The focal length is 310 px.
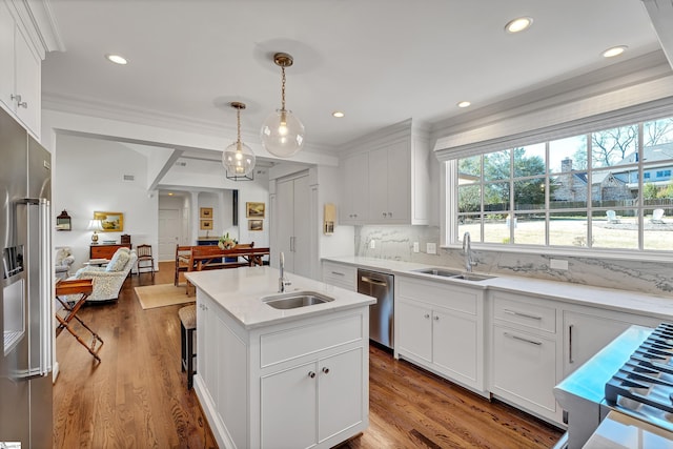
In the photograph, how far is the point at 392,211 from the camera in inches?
142

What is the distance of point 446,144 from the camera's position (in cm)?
330

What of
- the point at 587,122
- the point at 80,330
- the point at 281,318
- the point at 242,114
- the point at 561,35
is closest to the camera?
the point at 281,318

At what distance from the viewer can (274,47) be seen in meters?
1.97

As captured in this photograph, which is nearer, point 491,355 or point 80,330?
point 491,355

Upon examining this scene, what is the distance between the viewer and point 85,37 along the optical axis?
1.85 metres

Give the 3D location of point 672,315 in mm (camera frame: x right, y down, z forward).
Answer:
(1770, 482, 1626)

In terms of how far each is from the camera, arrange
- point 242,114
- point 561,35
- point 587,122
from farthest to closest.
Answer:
point 242,114 > point 587,122 > point 561,35

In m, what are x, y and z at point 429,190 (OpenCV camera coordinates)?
(1.08, -0.39, 3.57)

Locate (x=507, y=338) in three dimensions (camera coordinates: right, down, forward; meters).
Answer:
(1.27, 0.85, 2.30)

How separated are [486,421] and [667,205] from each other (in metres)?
1.96

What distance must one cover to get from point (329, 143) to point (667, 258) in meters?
3.46

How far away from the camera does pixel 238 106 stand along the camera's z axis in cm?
290

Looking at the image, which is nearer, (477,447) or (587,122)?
(477,447)

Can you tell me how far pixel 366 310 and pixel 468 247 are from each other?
5.04 feet

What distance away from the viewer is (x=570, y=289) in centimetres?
221

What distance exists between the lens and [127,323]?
428cm

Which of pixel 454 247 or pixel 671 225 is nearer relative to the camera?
pixel 671 225

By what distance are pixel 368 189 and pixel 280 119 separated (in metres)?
2.10

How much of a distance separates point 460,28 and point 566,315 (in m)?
1.90

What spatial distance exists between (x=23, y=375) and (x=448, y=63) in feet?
9.32

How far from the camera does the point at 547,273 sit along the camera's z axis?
261 cm

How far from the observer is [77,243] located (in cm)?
790
